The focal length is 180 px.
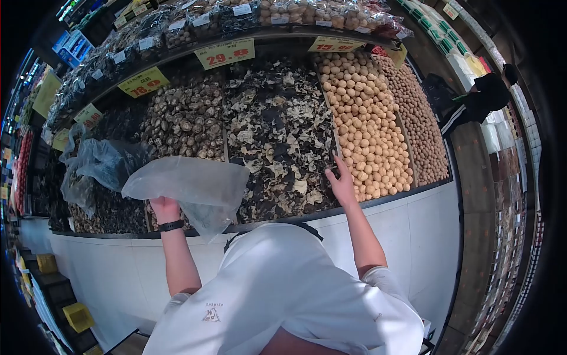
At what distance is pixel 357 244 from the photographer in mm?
462

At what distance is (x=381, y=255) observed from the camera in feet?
1.332

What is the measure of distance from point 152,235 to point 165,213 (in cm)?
39.3

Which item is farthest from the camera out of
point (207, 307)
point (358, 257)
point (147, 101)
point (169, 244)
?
point (147, 101)

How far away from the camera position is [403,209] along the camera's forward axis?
1.490m

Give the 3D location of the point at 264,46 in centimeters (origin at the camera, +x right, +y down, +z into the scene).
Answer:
(-5.7, -64.3, 68.4)

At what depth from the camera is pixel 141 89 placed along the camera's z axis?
0.552 m

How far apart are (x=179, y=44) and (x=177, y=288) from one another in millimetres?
753

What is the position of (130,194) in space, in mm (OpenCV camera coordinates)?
(-257, 22, 244)

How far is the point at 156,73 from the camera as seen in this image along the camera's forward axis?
0.497 meters

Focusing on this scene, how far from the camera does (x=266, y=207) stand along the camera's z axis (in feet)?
2.100

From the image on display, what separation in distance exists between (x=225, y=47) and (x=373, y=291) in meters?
0.779

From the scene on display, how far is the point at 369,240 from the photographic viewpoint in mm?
438

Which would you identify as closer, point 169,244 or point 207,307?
point 207,307

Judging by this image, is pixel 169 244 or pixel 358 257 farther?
pixel 358 257

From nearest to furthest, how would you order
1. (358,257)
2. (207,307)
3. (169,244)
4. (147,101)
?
1. (207,307)
2. (169,244)
3. (358,257)
4. (147,101)

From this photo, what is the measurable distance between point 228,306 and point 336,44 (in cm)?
85.7

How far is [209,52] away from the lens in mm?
492

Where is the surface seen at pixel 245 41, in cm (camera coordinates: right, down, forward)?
(-10.7, -48.2, 48.1)

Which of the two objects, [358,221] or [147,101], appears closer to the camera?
[358,221]

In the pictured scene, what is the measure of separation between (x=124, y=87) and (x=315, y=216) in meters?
0.969

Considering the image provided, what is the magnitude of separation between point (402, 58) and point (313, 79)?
46.0 cm

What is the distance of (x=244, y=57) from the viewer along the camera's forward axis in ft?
1.927
